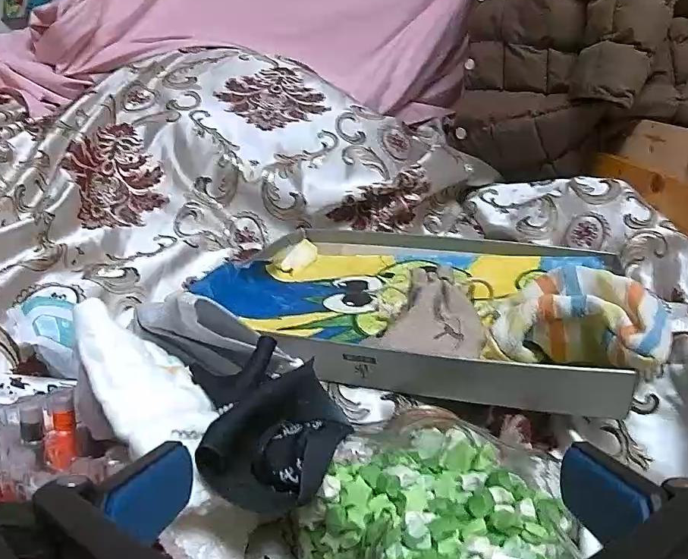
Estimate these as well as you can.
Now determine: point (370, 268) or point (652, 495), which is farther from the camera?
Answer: I'd go with point (370, 268).
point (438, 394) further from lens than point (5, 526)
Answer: yes
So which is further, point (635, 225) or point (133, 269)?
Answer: Point (635, 225) lies farther out.
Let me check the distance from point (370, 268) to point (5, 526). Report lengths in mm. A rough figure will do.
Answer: Around 476 millimetres, point to point.
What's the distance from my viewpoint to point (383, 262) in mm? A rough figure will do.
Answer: 551 millimetres.
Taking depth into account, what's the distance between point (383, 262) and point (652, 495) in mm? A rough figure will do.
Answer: approx 472 millimetres
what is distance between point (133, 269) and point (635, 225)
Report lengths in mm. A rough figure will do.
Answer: I'd say 517 millimetres.
